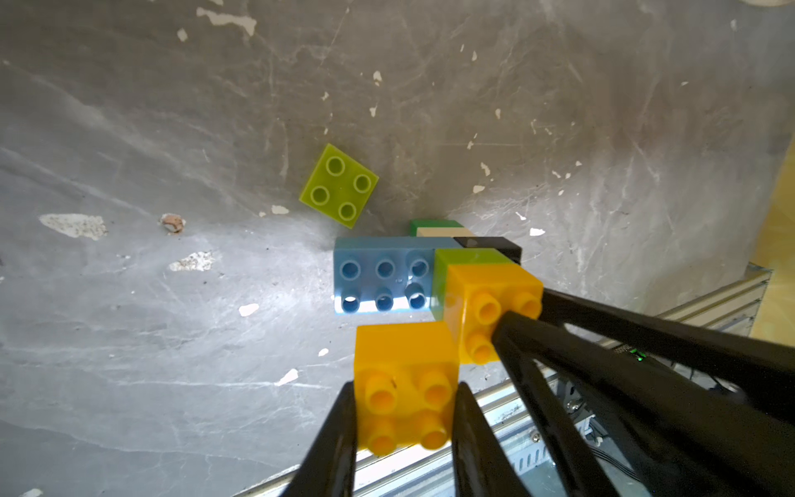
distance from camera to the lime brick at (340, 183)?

Roughly 14.7 cm

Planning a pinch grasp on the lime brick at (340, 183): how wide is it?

Roughly 3.1 cm

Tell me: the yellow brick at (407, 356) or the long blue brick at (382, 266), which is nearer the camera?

The yellow brick

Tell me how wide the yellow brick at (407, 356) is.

Roughly 3.1 cm

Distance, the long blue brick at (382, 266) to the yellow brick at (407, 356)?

Roughly 5.9 cm

